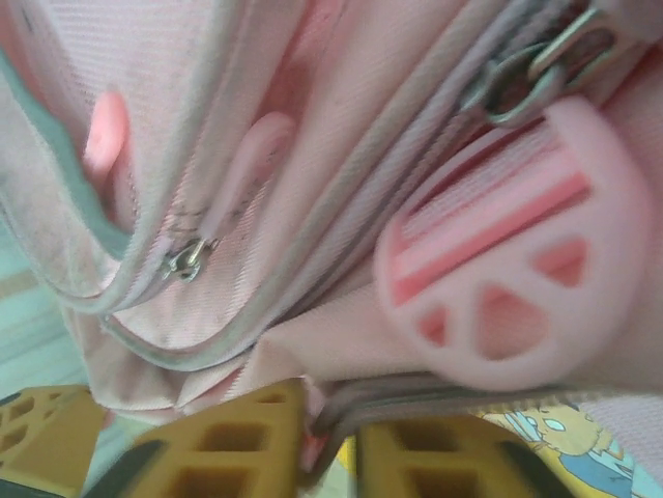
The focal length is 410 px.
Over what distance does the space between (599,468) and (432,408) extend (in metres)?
0.114

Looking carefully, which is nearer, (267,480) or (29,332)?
(267,480)

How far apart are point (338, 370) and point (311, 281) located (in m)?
0.018

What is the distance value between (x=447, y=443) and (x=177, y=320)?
0.240 feet

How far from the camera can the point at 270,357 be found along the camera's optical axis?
0.281ft

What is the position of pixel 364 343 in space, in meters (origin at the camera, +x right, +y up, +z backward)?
(0.006, -0.016, -0.068)

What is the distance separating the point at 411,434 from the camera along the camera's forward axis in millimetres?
72

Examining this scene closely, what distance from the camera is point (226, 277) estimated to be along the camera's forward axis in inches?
3.68

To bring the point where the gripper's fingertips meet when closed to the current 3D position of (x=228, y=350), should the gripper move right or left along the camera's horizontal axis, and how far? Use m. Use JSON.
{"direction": "left", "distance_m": 0.024}

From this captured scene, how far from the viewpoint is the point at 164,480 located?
54 millimetres

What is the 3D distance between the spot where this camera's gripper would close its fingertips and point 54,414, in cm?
15.0

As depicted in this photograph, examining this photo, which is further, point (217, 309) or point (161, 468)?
point (217, 309)

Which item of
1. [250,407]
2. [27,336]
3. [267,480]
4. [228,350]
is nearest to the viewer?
[267,480]

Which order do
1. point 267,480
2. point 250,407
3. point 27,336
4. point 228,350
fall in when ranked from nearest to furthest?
point 267,480 → point 250,407 → point 228,350 → point 27,336

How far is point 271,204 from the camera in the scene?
0.263 ft

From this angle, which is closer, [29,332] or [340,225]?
[340,225]

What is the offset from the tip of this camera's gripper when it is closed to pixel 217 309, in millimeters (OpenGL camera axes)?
(-28, 19, -4)

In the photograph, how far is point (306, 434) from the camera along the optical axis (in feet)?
0.237

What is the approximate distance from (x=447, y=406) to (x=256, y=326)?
0.144 ft

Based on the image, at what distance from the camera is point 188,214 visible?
0.088 meters

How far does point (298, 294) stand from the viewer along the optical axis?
0.084m

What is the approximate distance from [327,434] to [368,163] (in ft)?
0.155

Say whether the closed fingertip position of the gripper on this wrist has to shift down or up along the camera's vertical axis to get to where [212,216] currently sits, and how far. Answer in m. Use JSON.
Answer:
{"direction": "up", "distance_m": 0.040}

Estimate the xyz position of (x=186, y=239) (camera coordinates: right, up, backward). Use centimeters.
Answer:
(-3.2, 0.2, -9.3)

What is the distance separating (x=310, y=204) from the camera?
0.075 metres

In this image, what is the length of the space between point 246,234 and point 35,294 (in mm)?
824

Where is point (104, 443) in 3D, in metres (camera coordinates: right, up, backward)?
(-0.402, -0.351, -0.722)
